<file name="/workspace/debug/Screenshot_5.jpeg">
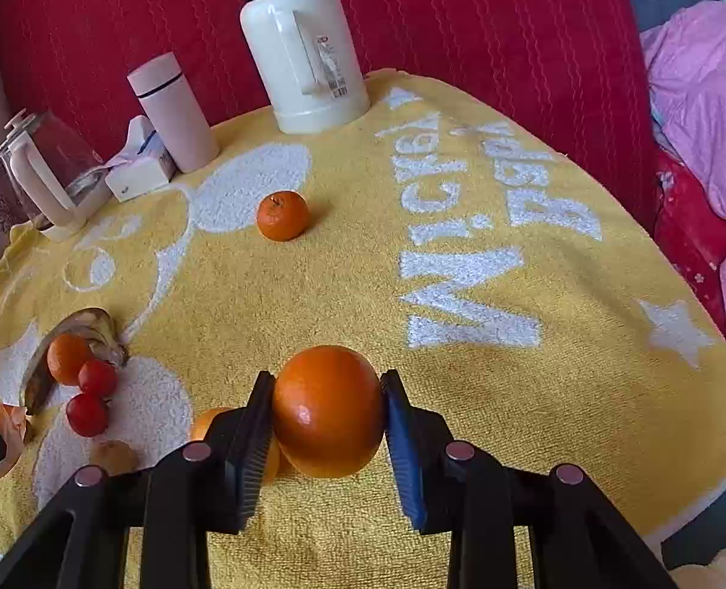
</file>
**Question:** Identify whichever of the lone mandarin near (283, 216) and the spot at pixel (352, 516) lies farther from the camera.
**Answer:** The lone mandarin near (283, 216)

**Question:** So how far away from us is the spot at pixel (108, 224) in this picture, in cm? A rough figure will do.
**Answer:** ~39cm

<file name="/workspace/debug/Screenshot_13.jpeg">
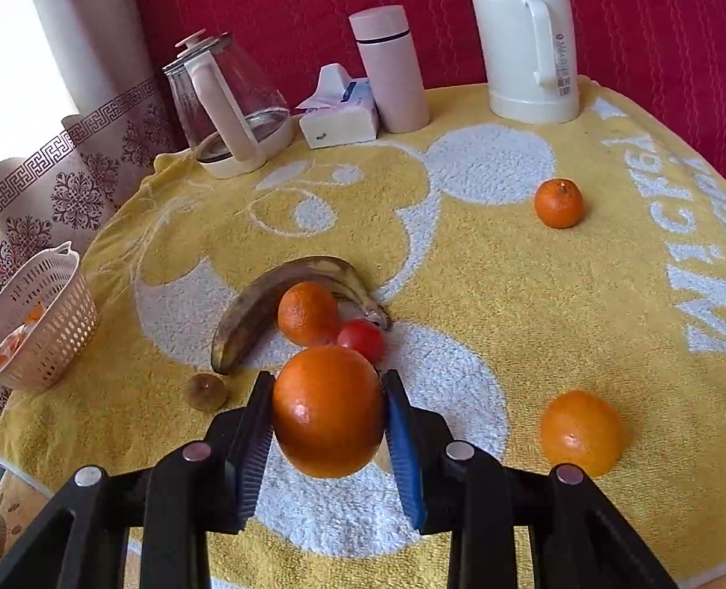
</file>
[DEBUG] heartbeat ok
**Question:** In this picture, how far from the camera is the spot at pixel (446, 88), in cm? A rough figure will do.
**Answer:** ~49cm

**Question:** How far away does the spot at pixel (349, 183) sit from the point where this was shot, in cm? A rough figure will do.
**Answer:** ~35cm

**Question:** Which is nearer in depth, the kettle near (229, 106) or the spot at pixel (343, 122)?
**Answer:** The kettle near (229, 106)

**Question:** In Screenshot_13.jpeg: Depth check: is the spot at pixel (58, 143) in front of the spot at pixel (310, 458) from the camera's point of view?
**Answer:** No

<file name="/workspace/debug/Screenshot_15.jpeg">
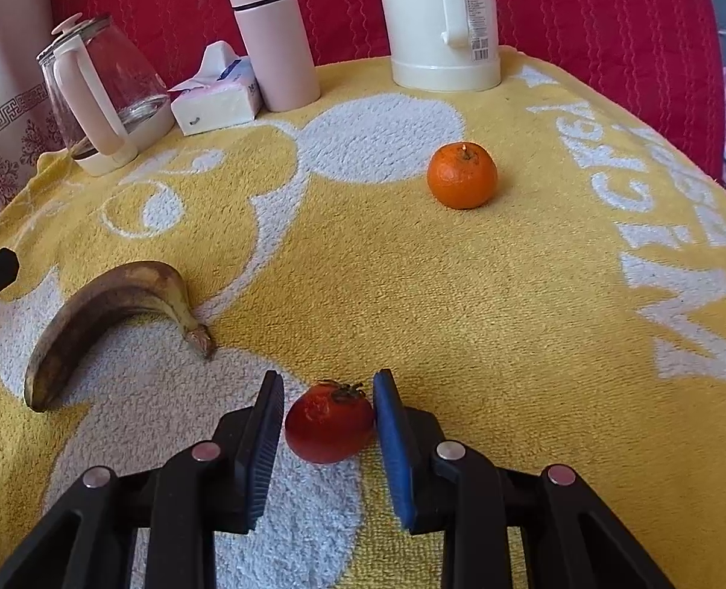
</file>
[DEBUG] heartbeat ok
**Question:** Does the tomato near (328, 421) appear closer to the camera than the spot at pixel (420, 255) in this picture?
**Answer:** Yes

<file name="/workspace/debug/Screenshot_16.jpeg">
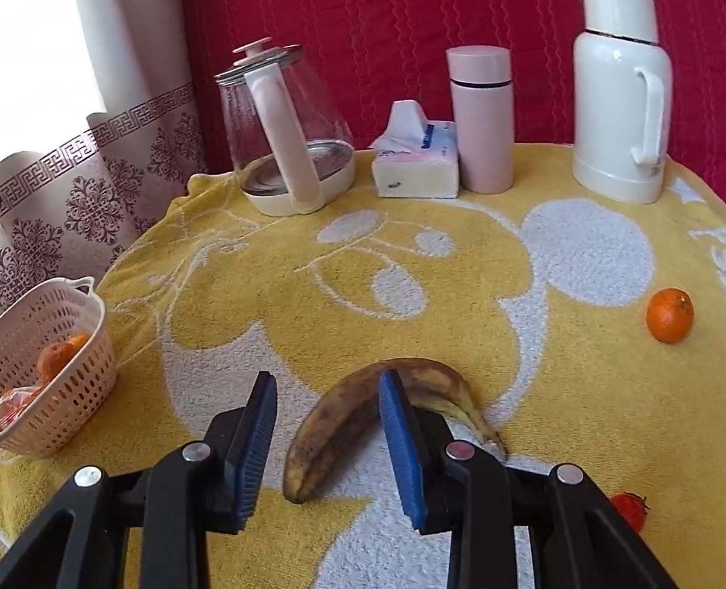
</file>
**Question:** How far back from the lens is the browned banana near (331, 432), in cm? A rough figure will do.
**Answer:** ~19cm

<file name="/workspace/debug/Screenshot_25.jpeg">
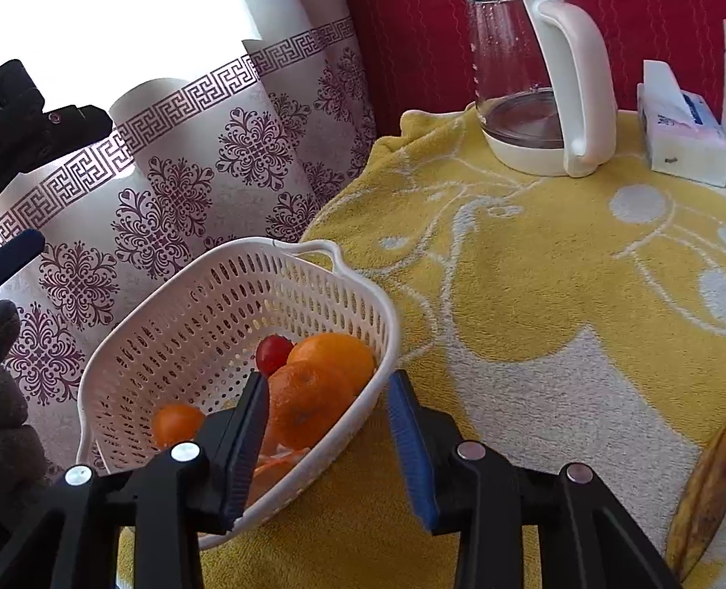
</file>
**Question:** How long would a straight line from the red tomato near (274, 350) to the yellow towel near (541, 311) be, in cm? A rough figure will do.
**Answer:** ~17cm

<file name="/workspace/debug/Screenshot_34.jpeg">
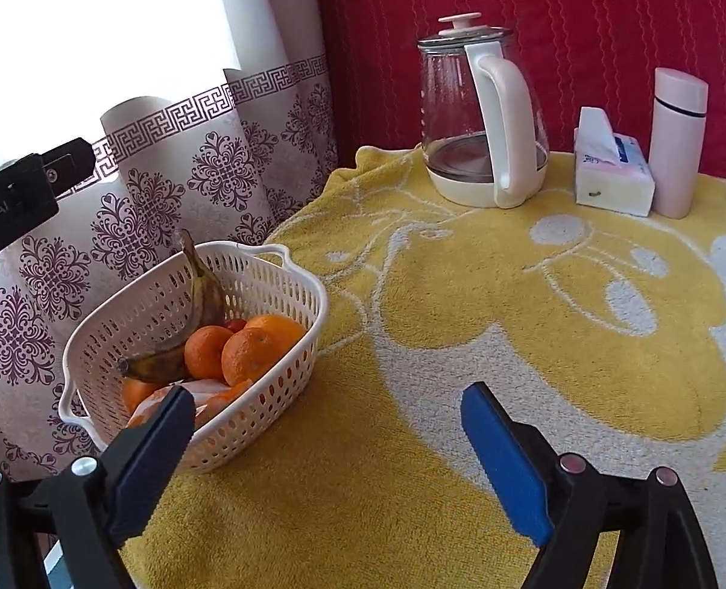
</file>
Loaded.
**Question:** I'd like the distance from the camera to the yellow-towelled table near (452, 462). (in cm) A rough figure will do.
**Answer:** ~19cm

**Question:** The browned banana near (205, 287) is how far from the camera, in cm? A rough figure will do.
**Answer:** ~27cm

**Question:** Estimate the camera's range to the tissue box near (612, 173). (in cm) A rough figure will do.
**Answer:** ~31cm

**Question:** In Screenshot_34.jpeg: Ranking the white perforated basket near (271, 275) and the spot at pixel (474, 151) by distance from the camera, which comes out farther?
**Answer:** The spot at pixel (474, 151)

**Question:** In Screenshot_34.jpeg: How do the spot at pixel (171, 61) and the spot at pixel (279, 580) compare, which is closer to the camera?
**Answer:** The spot at pixel (279, 580)

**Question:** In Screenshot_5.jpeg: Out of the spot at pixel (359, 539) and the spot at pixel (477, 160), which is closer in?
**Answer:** The spot at pixel (359, 539)

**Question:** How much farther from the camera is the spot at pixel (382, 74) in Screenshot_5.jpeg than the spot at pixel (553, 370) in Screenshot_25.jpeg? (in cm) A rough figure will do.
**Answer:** 30cm

